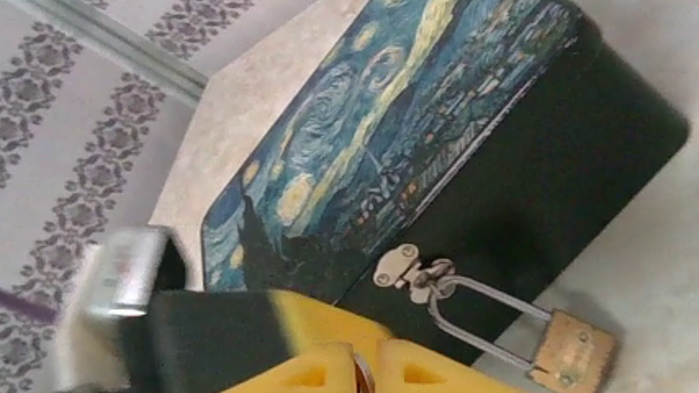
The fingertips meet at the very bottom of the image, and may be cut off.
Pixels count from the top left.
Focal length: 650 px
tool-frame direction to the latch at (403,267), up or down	down
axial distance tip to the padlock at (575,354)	0.117 m
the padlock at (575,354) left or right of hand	right
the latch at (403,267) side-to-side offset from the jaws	0.020 m to the right
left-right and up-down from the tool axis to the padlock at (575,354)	0.086 m to the right, 0.112 m down
